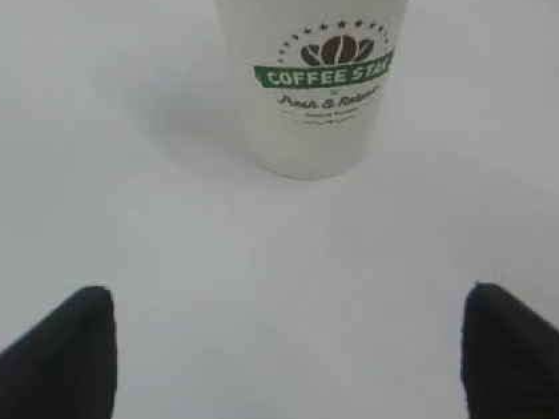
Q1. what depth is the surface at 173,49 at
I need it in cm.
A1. Approximately 34.5 cm.

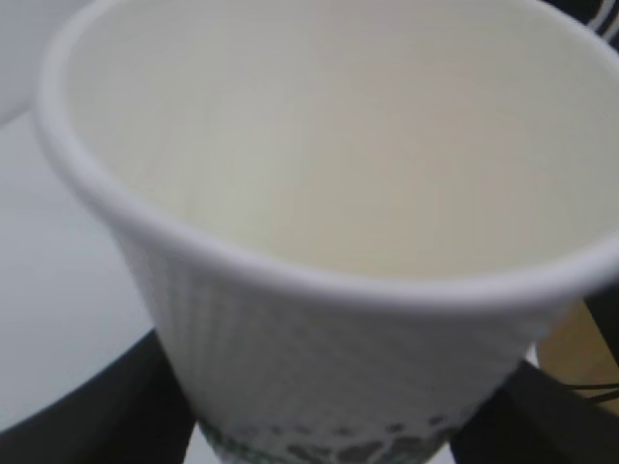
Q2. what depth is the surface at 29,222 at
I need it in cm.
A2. Approximately 42.9 cm.

